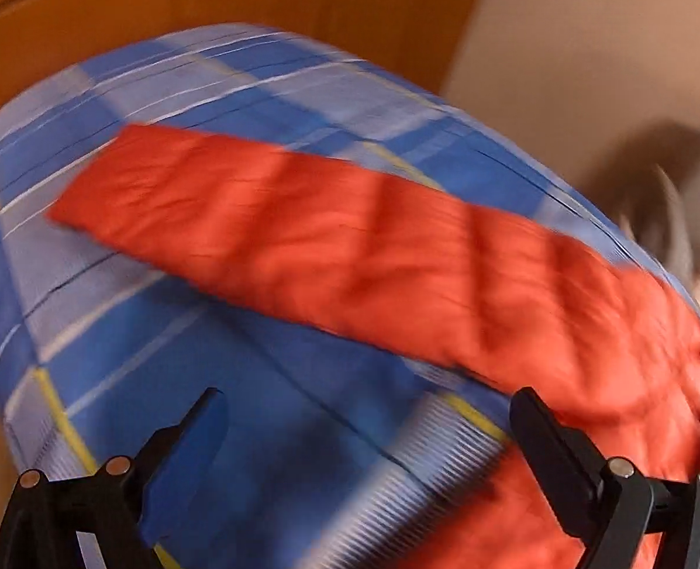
I need to know if the spot at pixel (248, 121) is closer than 30 inches to the camera. Yep.
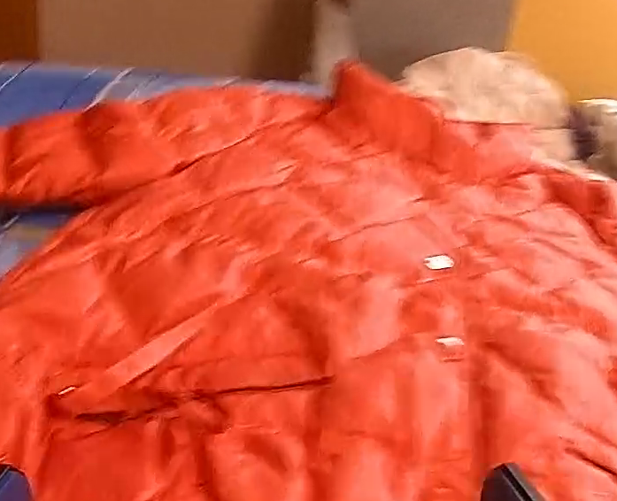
I need to know if the spot at pixel (134, 425) is closer than 5.1 inches to the camera. Nope.
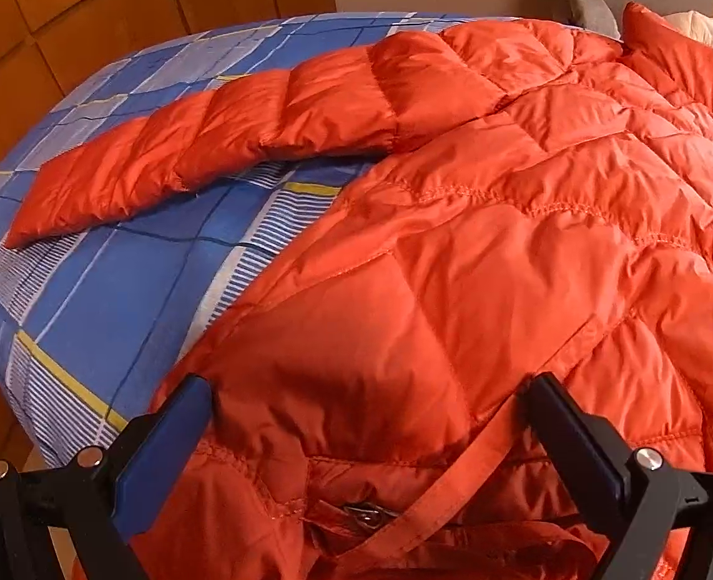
I need to know if the spot at pixel (625, 203) is closer than 2.3 inches to the camera. Nope.
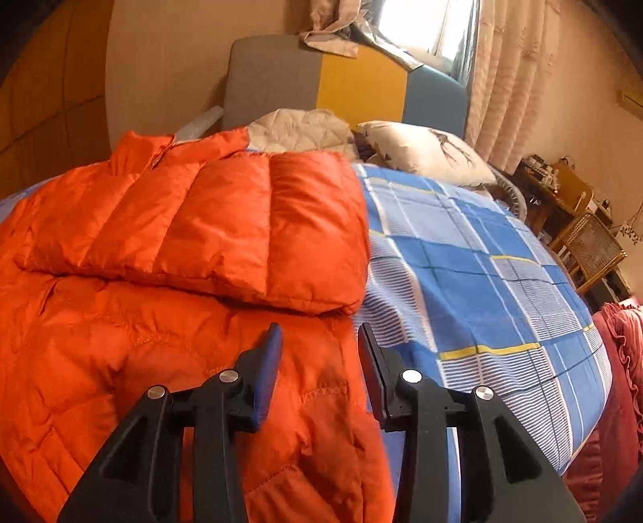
I need to know if the spot at pixel (459, 388) is closer than 9 inches to the camera. Yep.
